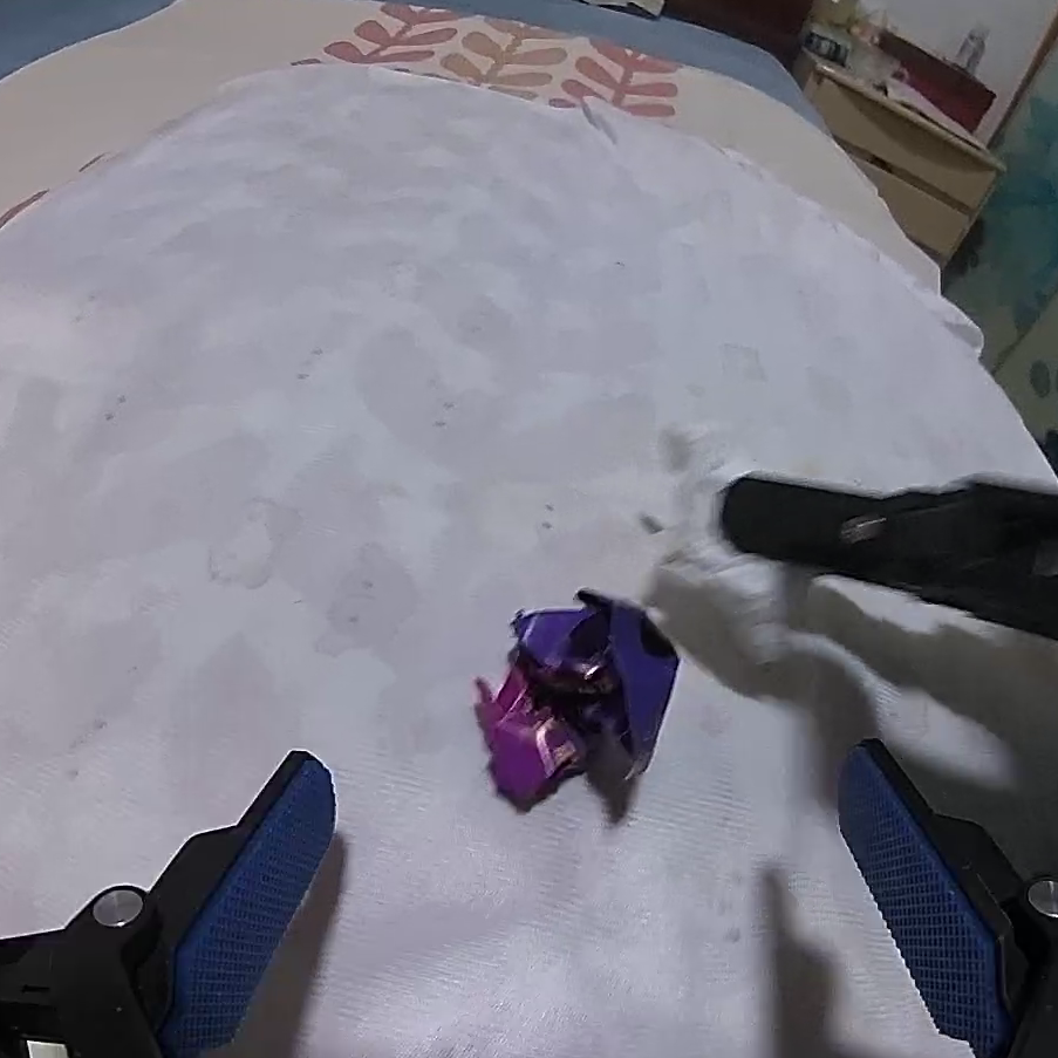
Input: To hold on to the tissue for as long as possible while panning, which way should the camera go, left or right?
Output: Right
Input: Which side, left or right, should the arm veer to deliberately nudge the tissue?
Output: Right
